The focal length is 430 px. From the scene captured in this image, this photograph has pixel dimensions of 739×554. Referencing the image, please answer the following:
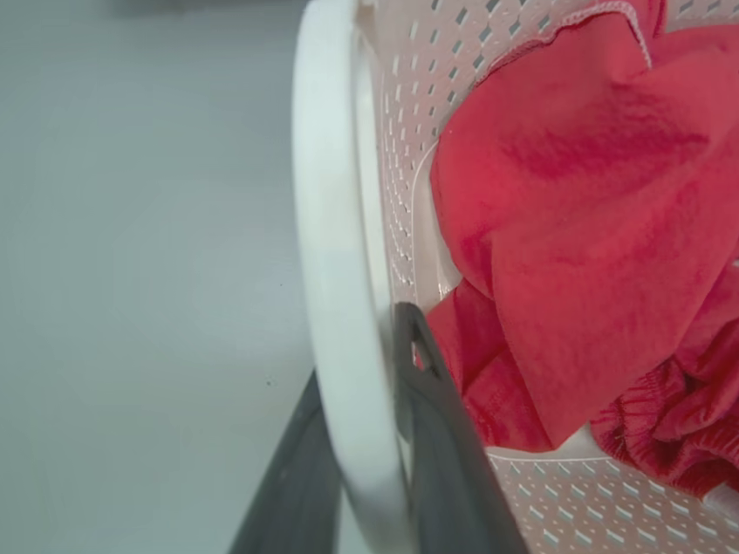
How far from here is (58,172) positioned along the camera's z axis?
11.22 inches

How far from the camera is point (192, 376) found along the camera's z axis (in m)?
0.276

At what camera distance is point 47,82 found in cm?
28.7

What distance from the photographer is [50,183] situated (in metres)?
0.285

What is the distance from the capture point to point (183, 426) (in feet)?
0.900

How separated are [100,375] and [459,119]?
27.0 centimetres

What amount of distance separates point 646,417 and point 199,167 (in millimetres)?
286

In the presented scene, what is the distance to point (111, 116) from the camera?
0.286 meters

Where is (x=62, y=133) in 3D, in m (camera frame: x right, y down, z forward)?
(-0.204, -0.096, 0.286)

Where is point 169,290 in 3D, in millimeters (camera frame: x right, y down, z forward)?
(-130, 9, 280)

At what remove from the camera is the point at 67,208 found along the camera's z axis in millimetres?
284

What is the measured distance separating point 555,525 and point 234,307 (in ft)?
0.703

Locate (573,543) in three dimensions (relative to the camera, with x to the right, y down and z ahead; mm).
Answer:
(79, 103, 155)

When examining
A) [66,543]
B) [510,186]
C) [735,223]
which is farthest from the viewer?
[66,543]

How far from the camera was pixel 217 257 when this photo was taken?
281 mm

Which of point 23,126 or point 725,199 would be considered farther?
point 23,126

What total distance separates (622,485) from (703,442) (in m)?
0.041

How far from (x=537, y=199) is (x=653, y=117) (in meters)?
0.047

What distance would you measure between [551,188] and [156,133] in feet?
0.816

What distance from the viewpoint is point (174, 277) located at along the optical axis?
280 mm

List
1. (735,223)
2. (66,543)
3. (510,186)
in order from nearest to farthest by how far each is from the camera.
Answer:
(735,223), (510,186), (66,543)

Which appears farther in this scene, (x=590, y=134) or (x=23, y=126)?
(x=23, y=126)

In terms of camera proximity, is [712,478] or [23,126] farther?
[23,126]
